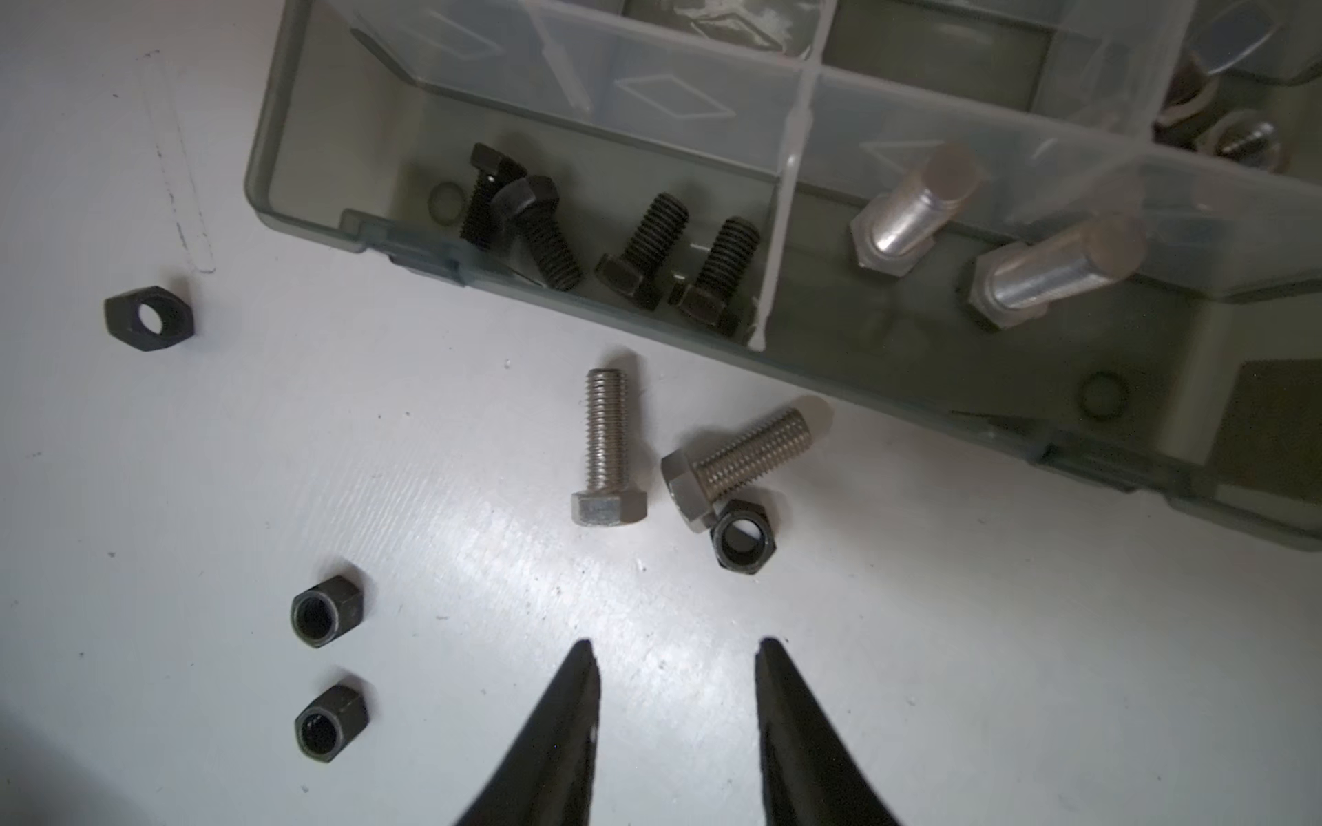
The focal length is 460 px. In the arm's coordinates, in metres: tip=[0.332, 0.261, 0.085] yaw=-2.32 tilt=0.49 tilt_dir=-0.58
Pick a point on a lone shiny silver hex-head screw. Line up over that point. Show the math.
Lone shiny silver hex-head screw: pixel (609, 443)
Spot straight below the gripper: (689, 563)
Gap right in the picture ~ -0.027 m
Gap up in the picture ~ 0.041 m
Picture right, in the arm's axes = (cos(yaw), sin(yaw)) = (cos(-2.32), sin(-2.32)) = (-0.681, -0.732)
Picture up, in the arm's axes = (-sin(yaw), cos(yaw)) = (0.732, -0.681)
Move = gap right * picture right + gap up * picture up = -0.027 * (-0.681, -0.732) + 0.041 * (0.732, -0.681) = (0.048, -0.008) m
Target = tip + move = (0.332, 0.261) + (0.048, -0.008) = (0.380, 0.253) m
Length of the move = sqrt(0.048**2 + (-0.008)**2) = 0.049 m
Lined up already (within 0.02 m)? 0.049 >= 0.02, so no
